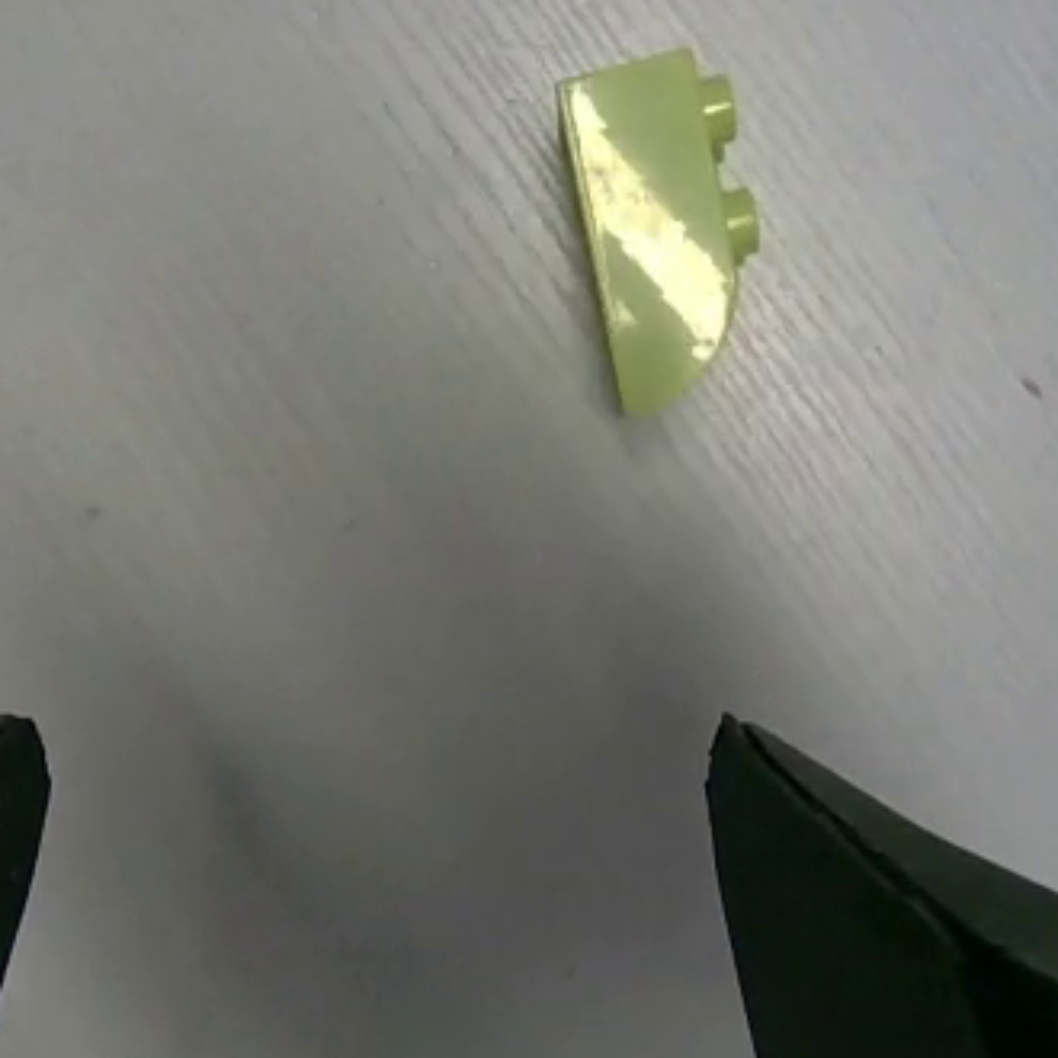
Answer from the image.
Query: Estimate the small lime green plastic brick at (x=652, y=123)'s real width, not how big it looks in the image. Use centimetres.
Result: 2.5 centimetres
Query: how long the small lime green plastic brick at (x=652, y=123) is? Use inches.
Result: 1.7 inches
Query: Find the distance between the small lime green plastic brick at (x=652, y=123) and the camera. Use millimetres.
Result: 172 millimetres
